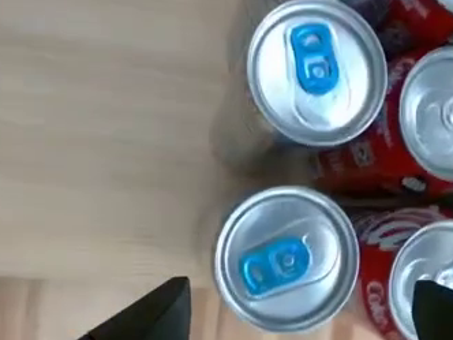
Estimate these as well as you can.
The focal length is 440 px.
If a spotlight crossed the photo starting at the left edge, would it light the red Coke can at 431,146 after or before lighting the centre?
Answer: After.
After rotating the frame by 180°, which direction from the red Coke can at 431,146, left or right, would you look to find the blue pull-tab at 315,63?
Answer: Right.
